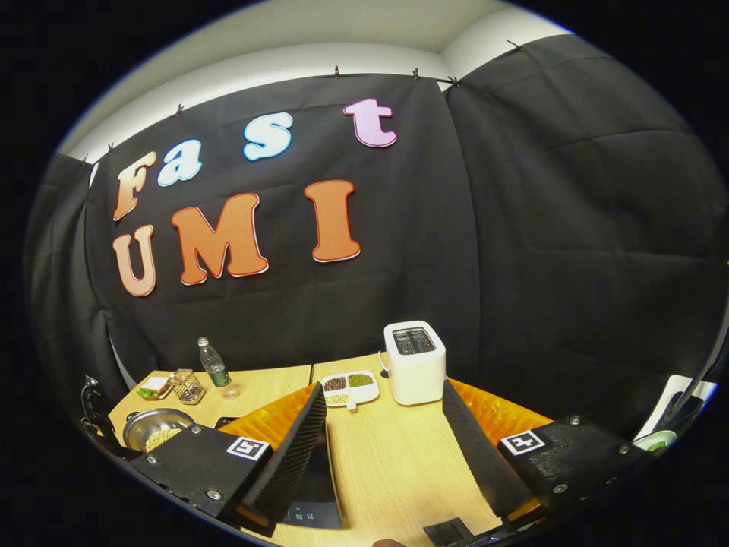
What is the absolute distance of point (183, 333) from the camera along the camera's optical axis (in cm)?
79.3

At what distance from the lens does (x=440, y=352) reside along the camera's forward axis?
45.7 cm

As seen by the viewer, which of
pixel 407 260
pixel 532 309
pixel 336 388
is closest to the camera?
pixel 336 388

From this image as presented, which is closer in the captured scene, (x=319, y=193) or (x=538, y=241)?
(x=538, y=241)

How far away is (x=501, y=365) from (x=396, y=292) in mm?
570

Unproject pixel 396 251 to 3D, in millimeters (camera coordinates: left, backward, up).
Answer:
(-121, -912, 93)

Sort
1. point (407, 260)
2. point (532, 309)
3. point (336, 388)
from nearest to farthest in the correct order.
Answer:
point (336, 388) → point (532, 309) → point (407, 260)

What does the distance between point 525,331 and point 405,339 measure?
0.532 meters

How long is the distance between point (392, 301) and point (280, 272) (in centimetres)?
44.3

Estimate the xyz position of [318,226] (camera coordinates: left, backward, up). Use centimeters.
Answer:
(16.4, -84.3, 19.1)

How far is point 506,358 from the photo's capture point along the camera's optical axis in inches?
31.88

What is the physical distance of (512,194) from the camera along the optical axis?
734 millimetres

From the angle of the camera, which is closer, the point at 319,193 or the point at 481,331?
the point at 319,193

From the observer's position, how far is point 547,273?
639mm

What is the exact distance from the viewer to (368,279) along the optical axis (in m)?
0.907

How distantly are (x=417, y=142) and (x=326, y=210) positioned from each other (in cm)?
50.9

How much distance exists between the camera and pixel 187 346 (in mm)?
804

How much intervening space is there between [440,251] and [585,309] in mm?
597

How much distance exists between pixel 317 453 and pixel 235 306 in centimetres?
67.9

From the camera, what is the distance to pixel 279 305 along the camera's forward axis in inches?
33.83

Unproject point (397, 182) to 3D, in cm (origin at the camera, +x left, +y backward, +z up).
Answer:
(-12.3, -87.7, 39.7)

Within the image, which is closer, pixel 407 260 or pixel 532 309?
pixel 532 309

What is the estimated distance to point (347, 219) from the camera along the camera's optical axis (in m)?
0.863
